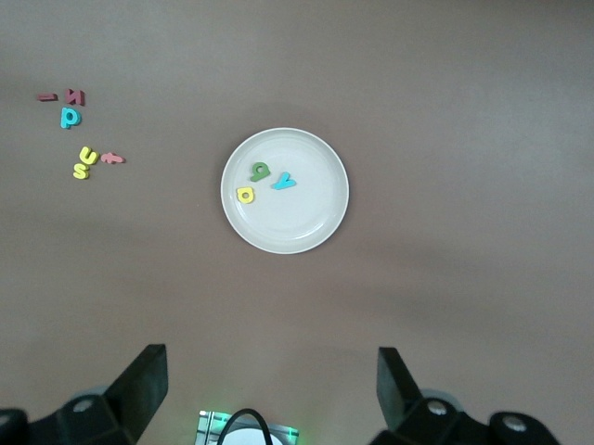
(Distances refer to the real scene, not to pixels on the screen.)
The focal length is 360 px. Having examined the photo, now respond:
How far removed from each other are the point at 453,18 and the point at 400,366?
1.821ft

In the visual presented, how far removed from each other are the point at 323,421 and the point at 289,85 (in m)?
0.616

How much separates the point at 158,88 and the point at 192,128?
0.253ft

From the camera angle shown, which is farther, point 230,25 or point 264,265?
point 264,265

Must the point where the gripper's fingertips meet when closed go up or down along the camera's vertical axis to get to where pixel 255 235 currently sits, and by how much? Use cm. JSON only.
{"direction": "up", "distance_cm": 4.0}

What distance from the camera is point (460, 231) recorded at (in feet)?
1.944

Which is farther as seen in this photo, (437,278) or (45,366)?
(45,366)

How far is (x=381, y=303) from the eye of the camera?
627 mm

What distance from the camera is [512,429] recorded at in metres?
0.093

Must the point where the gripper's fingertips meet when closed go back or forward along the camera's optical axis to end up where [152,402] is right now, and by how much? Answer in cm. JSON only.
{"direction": "back", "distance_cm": 2.9}

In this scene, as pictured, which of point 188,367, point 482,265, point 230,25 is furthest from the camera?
point 188,367

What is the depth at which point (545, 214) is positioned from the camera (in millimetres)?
583

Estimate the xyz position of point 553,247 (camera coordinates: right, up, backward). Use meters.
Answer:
(0.426, -0.040, -0.596)

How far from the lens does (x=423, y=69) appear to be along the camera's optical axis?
0.534 metres

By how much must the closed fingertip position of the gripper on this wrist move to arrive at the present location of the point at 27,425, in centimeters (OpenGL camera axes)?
(-7.1, -0.1, 5.6)

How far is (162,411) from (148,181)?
1.484ft

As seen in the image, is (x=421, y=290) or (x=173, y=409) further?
(x=173, y=409)

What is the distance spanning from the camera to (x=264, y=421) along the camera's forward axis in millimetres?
692

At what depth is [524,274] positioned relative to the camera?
1.996 ft

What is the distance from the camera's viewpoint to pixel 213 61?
0.536 m

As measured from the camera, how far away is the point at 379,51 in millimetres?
528

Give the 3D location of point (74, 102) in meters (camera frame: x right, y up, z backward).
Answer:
(-0.348, 0.188, -0.551)

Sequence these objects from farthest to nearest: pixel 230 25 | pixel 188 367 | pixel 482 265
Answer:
pixel 188 367 > pixel 482 265 > pixel 230 25

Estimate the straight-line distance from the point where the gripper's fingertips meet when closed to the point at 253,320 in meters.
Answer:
0.496

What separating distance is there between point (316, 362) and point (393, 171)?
0.372 metres

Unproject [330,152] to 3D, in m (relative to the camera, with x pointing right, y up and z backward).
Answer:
(0.048, 0.108, -0.544)

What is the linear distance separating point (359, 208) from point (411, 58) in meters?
0.237
